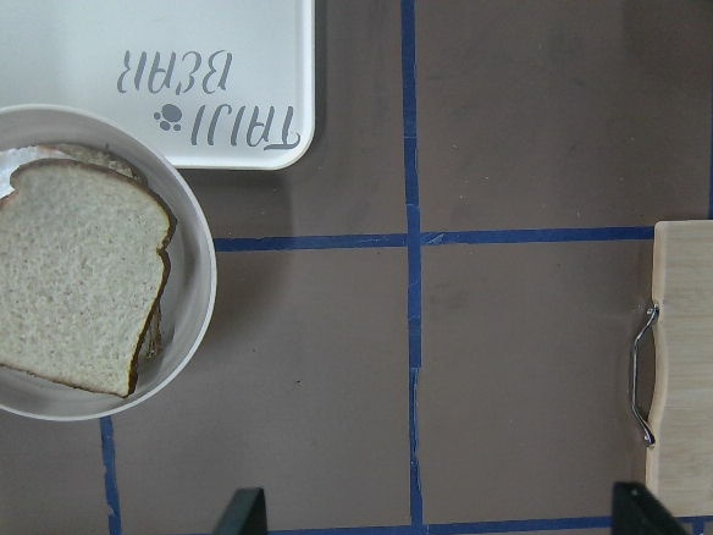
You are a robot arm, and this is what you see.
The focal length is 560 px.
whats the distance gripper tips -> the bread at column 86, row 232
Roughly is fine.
Estimated at 28 centimetres.
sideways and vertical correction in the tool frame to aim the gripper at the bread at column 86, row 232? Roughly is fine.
You'd move 20 centimetres to the left and 8 centimetres up.
